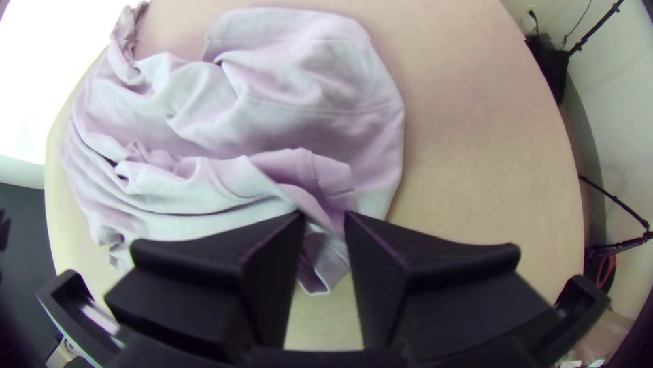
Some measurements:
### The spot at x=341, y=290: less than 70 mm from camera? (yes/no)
No.

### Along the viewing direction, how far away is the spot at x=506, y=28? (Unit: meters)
Around 0.157 m.

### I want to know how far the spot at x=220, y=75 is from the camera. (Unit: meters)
It's about 0.159 m away.

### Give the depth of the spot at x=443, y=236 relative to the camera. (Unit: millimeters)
Depth: 146 mm.

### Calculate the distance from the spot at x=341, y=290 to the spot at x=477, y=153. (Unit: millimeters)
roughly 145 mm

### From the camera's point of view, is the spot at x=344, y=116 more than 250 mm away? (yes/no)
No.

